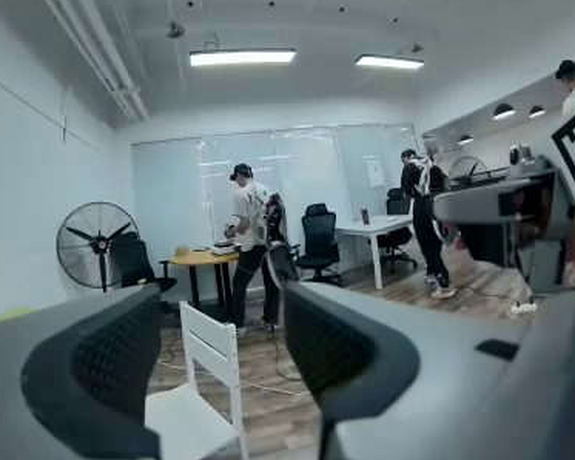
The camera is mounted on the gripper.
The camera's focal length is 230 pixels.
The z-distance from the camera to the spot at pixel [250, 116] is 337.9 cm.
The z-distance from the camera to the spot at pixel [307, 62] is 357.1 cm.
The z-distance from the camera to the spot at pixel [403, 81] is 444.2 cm.
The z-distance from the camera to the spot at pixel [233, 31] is 238.5 cm.
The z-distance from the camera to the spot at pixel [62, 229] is 141.4 cm.
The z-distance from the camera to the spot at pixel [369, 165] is 412.6 cm.
